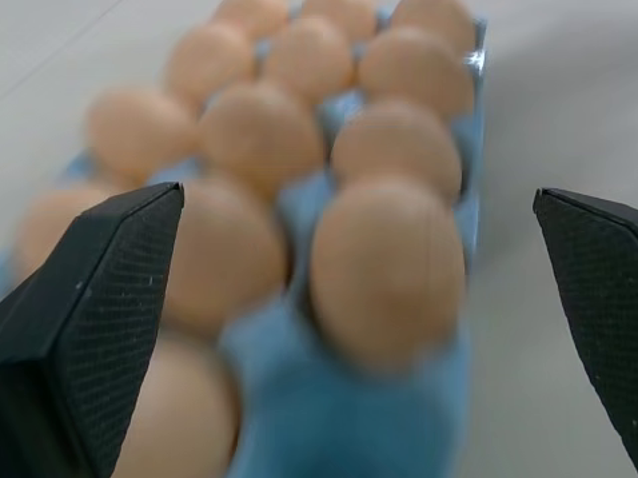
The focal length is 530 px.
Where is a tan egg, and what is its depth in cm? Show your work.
Pixel: (386, 247)
Edge pixels: (310, 275), (465, 275)
Span in pixels = 465 - 310 = 155 px
Real span ≈ 3.9 cm
Distance from the camera = focal length · real span / span in pixels = 530 · 3.9 / 155 = 13.3 cm
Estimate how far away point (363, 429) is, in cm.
12.2
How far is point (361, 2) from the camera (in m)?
0.24
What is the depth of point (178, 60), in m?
0.21
